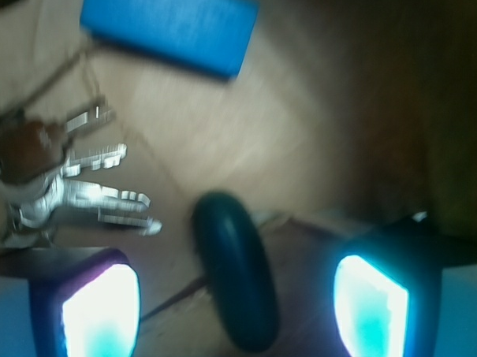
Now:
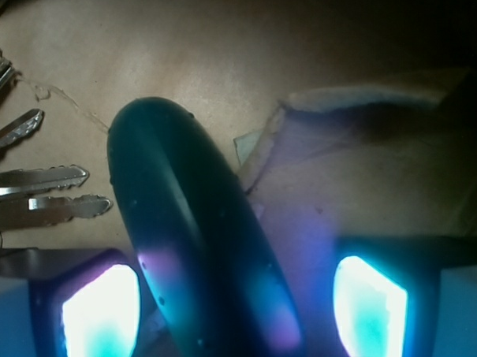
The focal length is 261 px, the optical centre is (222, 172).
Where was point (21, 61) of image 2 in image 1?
[117, 103]
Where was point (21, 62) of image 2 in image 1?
[117, 104]
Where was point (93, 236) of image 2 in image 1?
[139, 246]
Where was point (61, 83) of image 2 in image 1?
[147, 135]
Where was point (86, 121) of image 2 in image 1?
[158, 169]
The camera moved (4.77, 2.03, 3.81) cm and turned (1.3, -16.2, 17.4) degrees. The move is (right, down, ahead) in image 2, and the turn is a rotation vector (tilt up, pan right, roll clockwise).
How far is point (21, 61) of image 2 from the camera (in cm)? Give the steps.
Match in image 1: (117, 103)
Lens distortion: too large to triangulate
Depth ≈ 8.0 cm
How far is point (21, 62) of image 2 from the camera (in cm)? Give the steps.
Match in image 1: (117, 104)
Lens distortion: too large to triangulate
Depth ≈ 8.0 cm
